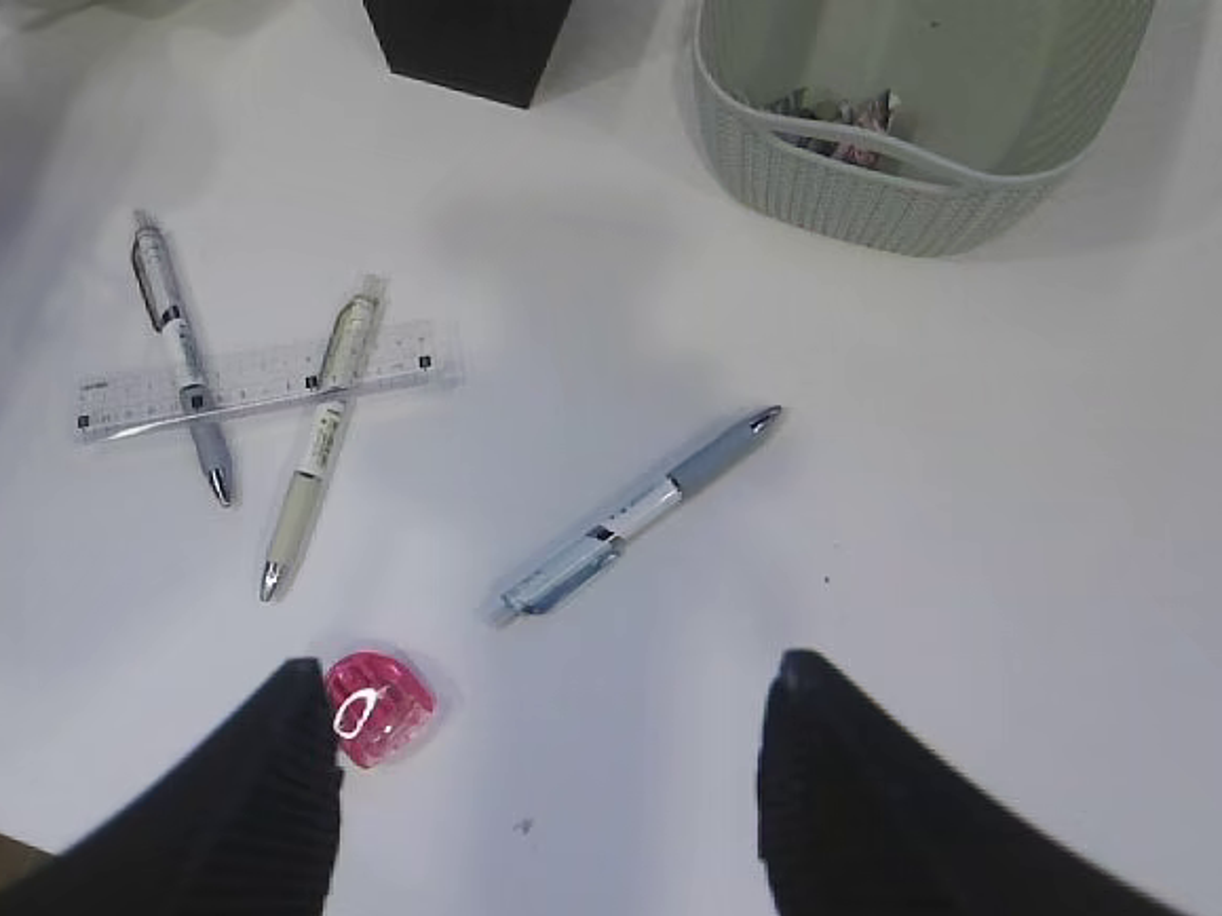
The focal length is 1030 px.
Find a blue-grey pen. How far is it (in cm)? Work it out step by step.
Location: (592, 554)
Edge pixels: (499, 622), (781, 410)
Size in pixels = √((781 - 499)² + (622 - 410)²) = 353 px
Actual size ≈ 14.4 cm
Depth = focal length × actual size / size in pixels = 1030 × 14.4 / 353 = 42.0 cm
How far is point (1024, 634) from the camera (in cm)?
40.0
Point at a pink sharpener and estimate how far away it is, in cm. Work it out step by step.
Location: (380, 697)
Edge pixels: (333, 666), (410, 742)
Size in pixels = √((410 - 333)² + (742 - 666)²) = 108 px
Actual size ≈ 4.2 cm
Depth = focal length × actual size / size in pixels = 1030 × 4.2 / 108 = 40.1 cm
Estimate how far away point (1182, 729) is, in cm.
38.5
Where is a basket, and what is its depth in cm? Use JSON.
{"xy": [1007, 85], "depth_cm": 45.7}
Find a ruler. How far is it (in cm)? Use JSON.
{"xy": [136, 402], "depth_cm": 45.5}
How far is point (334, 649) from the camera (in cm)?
42.5
